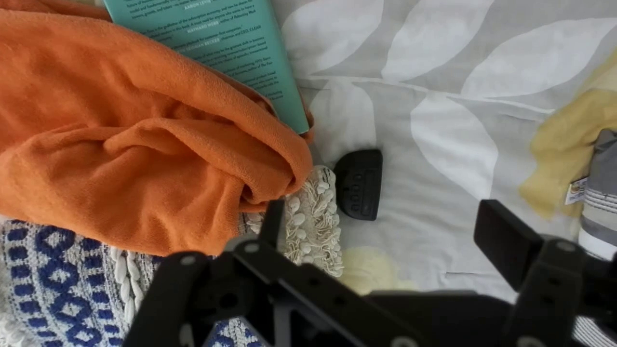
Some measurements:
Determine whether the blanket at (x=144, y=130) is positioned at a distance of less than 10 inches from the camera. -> No
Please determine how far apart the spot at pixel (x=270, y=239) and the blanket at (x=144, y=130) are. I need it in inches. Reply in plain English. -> My estimate is 11.1 inches.
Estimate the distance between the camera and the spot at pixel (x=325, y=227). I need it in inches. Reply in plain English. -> It's 17.0 inches away.
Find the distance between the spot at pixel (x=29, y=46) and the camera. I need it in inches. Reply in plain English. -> 13.6 inches.
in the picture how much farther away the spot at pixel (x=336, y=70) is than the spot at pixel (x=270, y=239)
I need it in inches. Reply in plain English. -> Something like 12.0 inches.
